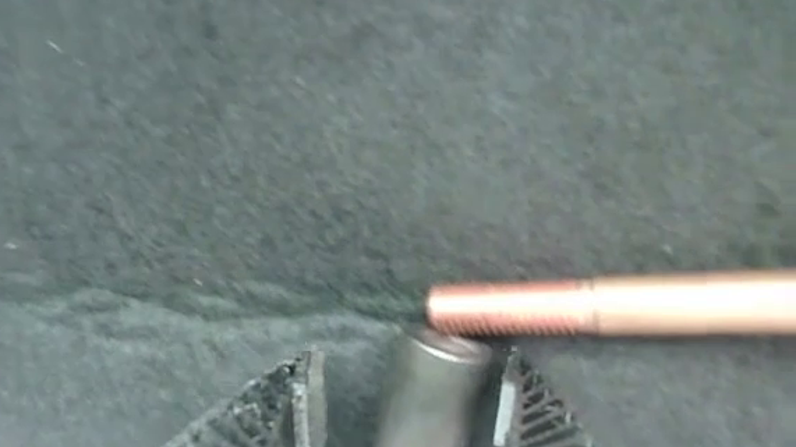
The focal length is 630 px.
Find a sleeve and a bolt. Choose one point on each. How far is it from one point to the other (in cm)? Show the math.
Sleeve: at (423, 430), depth ≈ 13.3 cm
Bolt: at (615, 305), depth ≈ 12.2 cm
Gap across the image ≈ 4.4 cm
Depth gap = 13.3 − 12.2 = 1.1 cm
Straight-line distance = √(gap across the image² + depth gap²) = √(4.4² + 1.1²) = 4.5 cm
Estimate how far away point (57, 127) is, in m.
0.174
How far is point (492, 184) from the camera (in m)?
0.133
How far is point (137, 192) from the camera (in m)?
0.168
